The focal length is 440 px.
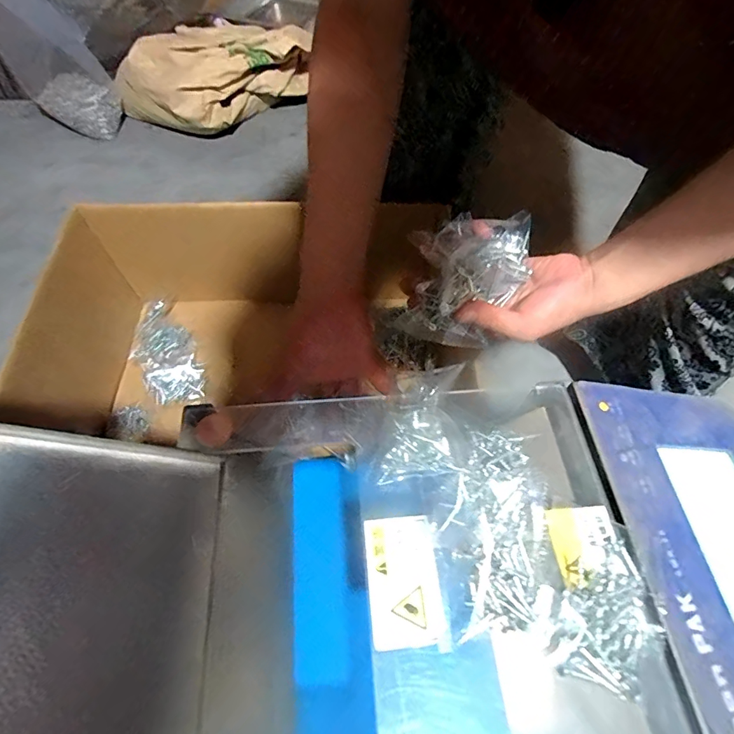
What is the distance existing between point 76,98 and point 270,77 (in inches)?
17.41

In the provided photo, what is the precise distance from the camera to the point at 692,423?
0.356 metres

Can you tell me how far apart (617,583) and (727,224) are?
0.259 m

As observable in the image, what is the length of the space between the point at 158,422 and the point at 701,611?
25.92 inches

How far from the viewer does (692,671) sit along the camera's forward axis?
9.64 inches

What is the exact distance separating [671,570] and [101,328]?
74.5 centimetres

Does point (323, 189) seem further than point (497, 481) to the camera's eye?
Yes

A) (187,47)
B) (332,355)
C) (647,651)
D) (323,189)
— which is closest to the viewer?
(647,651)

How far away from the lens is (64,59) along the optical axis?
3.797ft

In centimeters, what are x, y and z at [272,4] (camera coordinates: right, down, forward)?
(-28.4, -109.2, 132.2)

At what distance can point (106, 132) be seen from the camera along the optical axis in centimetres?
105.1

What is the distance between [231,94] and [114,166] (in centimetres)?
32.6

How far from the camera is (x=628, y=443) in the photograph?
0.317 metres

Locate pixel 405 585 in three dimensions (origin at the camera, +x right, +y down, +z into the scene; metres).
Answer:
(0.023, 0.129, 0.258)

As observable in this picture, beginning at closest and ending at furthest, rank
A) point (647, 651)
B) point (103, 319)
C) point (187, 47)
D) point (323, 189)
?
point (647, 651), point (323, 189), point (103, 319), point (187, 47)

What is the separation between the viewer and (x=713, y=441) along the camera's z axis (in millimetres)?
360

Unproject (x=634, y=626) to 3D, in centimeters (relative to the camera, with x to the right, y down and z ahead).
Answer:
(14.8, 14.4, 24.4)

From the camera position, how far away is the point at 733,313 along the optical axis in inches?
17.51

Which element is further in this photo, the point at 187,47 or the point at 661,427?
the point at 187,47

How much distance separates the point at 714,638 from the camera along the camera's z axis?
0.257 metres

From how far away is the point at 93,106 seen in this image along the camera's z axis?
101.8cm

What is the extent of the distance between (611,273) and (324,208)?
0.813ft

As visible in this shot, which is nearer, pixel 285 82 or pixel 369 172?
pixel 369 172
